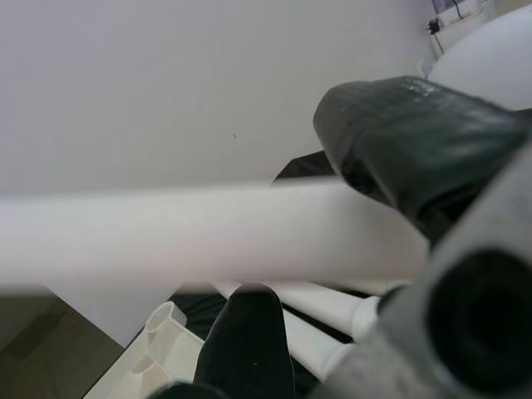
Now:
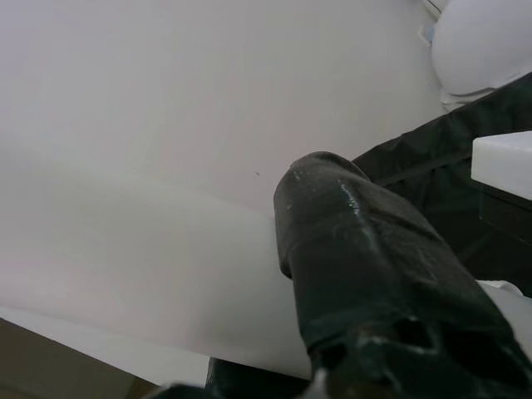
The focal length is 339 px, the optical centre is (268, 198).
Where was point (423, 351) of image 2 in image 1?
on the gripper
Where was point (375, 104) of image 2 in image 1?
hidden
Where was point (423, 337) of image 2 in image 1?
on the gripper
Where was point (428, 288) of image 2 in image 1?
on the gripper
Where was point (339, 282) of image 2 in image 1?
on the gripper
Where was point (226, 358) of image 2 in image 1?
on the gripper
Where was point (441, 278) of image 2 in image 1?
on the gripper
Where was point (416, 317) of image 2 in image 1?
on the gripper
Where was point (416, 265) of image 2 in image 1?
on the gripper
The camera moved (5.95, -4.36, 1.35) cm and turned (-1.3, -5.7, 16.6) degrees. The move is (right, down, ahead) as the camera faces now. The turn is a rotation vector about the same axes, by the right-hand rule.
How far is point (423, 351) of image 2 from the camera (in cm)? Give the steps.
Same point in image 1: it moves with the camera, so can't triangulate
Depth ≈ 6.0 cm
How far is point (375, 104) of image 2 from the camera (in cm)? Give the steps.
Same point in image 1: hidden, so can't triangulate
Depth ≈ 81.8 cm
